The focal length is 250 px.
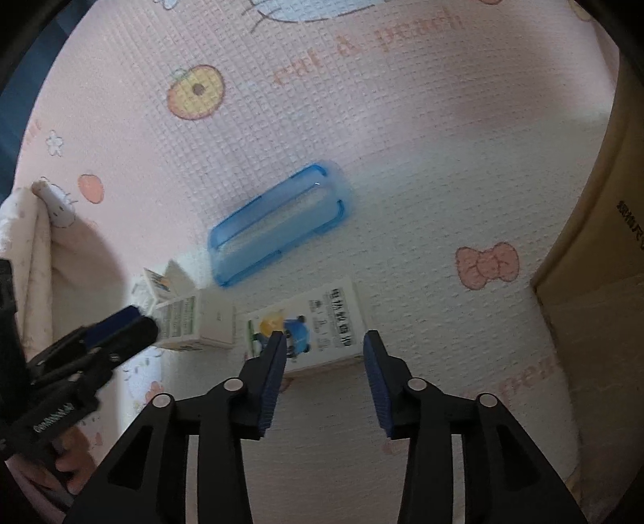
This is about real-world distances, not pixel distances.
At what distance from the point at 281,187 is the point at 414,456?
0.237m

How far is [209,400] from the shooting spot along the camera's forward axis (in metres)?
0.065

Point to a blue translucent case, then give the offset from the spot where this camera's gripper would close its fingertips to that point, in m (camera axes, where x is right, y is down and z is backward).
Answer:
(277, 225), offset (-0.040, -0.076, -0.086)

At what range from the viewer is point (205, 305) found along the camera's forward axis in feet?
0.576

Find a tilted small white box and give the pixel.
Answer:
(161,282)

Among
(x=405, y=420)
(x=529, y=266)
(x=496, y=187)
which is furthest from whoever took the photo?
(x=496, y=187)

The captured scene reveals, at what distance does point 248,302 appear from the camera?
0.194m

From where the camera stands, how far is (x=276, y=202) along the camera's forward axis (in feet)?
0.753

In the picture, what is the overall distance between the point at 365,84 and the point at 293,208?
15.3 cm

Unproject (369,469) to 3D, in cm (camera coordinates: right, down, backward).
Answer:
(2.9, 12.0, -11.1)

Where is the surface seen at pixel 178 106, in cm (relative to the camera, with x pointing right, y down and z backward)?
(-16.0, -18.2, -19.6)

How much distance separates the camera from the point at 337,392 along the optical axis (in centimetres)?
14.0

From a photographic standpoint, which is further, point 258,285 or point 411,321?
point 258,285

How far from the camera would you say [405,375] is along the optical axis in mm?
82

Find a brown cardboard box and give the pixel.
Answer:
(603, 242)

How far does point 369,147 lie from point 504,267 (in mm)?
159

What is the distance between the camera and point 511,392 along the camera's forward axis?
98 mm

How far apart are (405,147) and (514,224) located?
0.383 ft

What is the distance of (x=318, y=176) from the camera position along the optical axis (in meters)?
0.220

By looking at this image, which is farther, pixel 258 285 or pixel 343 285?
pixel 258 285
